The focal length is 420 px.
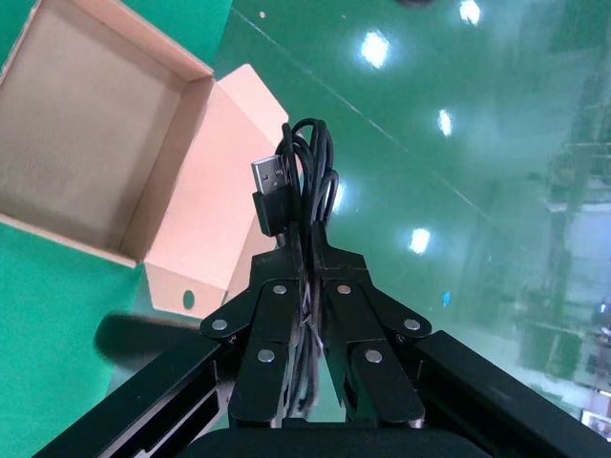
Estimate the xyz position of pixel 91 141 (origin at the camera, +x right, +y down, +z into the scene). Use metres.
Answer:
(-0.224, -0.091, 0.420)

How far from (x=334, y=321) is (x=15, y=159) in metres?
0.397

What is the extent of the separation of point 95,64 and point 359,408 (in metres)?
0.452

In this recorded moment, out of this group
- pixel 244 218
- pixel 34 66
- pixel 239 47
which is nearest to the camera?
pixel 34 66

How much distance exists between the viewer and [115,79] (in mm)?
432

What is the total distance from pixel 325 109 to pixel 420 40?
2.332ft

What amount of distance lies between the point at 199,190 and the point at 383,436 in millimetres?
456

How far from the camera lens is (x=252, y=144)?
0.555 metres

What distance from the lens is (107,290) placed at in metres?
0.455

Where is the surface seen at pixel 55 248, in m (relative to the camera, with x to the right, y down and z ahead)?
(-0.258, 0.020, 0.414)

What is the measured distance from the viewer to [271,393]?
0.079 meters

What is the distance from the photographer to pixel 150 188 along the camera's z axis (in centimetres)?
45.9

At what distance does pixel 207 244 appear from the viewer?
1.699 ft

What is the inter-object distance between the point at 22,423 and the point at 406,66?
1879 mm

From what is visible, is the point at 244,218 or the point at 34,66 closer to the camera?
the point at 34,66

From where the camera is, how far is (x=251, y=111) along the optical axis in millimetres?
546

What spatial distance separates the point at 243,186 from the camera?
556 millimetres

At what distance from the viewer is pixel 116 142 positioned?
43.9 centimetres

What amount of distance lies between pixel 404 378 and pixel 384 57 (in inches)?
73.33

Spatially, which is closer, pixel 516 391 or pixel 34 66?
pixel 516 391

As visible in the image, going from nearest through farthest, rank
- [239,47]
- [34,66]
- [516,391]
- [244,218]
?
[516,391] → [34,66] → [244,218] → [239,47]

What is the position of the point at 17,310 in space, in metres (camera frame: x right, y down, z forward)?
(-0.287, 0.081, 0.394)

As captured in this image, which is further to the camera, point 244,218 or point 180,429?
point 244,218
